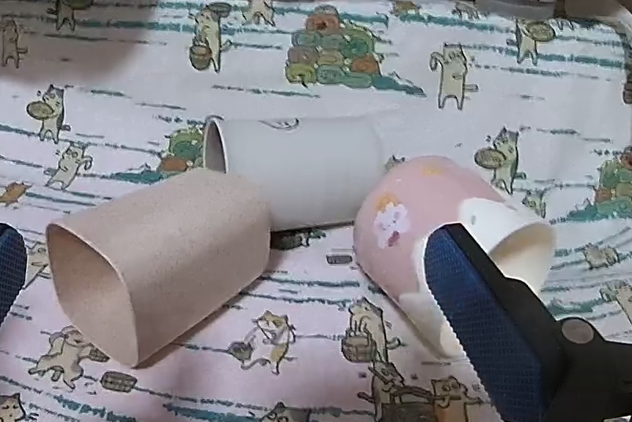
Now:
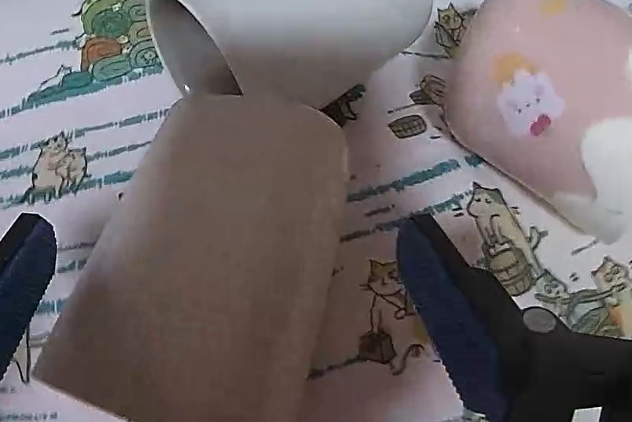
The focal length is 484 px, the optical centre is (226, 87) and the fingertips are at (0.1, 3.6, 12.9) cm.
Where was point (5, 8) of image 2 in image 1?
[127, 114]
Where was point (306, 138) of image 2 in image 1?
[238, 200]
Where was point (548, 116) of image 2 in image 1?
[398, 233]
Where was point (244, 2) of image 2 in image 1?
[256, 145]
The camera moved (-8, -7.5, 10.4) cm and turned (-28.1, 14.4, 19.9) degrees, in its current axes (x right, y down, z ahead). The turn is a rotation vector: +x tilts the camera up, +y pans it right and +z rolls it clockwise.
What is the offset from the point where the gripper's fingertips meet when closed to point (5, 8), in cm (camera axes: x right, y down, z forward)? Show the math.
Match in image 1: (127, 114)
Lens distortion: too large to triangulate
Estimated depth: about 24.6 cm
Right of the camera: about -12.2 cm
Down from the camera: about -4.4 cm
From the fingertips = (right, down, depth) - fingertips = (-12.2, -4.4, 24.6) - (0.1, 3.6, 12.9) = (-12.3, -8.0, 11.7) cm
Between the fingers? no
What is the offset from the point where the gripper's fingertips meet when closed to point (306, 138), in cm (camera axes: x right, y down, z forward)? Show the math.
Match in image 1: (238, 200)
Lens distortion: small
Corrected for the turn = (238, 200) rotated by (28.1, -14.4, -19.9) degrees = (111, -28)
Shift in x = 111 - 306 = -195 px
Pixels from centre = 111 - 226 = -115 px
Depth = (focal length * move right - pixels from centre * move ahead) / shift = (484 * (-8) - (-115) * 10.4) / (-195) = (-3872 - (-1196)) / (-195) = -2676 / (-195) = 13.7 cm
Right of the camera = (x - centre x) * depth / focal length = (306 - 226) * 13.7 / 484 = 2.3 cm
Down from the camera = (y - centre y) * depth / focal length = (138 - 87) * 13.7 / 484 = 1.4 cm
From the fingertips = (right, down, depth) - fingertips = (2.3, 1.4, 13.7) - (0.1, 3.6, 12.9) = (2.2, -2.2, 0.8) cm
Between the fingers? no
